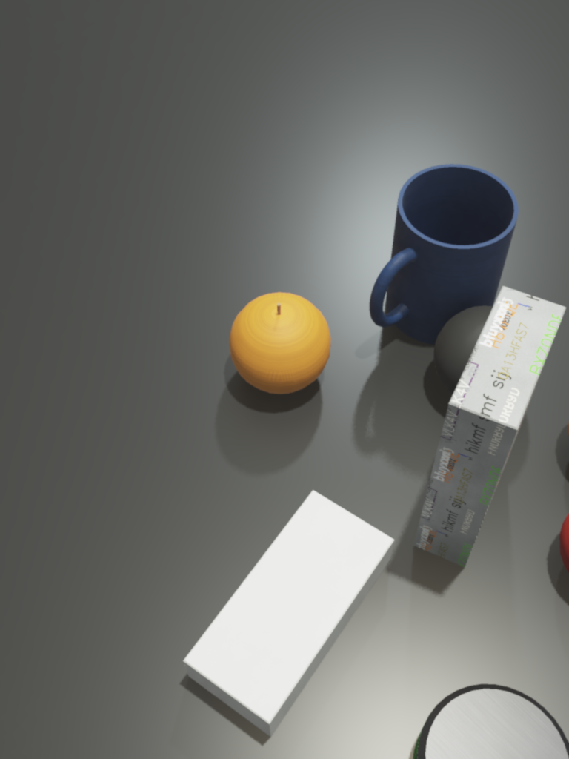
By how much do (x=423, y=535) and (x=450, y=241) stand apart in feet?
0.821

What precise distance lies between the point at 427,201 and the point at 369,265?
8.6cm

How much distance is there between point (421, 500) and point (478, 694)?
14.4cm

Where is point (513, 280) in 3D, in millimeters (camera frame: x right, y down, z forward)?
(186, -80, 716)

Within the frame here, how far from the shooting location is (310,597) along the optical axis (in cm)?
53.4

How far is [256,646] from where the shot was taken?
0.517 m

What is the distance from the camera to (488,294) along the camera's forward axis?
647 millimetres

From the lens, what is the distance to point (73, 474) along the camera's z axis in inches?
24.45

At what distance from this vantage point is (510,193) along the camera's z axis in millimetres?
621

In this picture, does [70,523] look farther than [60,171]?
No

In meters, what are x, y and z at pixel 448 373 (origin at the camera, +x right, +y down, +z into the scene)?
(0.114, -0.004, 0.612)

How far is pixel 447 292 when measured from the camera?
0.629 m

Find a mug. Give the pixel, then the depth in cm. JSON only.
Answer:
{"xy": [438, 266], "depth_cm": 61.0}

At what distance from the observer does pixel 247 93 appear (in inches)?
33.73

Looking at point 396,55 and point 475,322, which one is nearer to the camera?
point 475,322

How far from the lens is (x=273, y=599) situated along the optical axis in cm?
53.3

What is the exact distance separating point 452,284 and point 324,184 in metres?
0.209
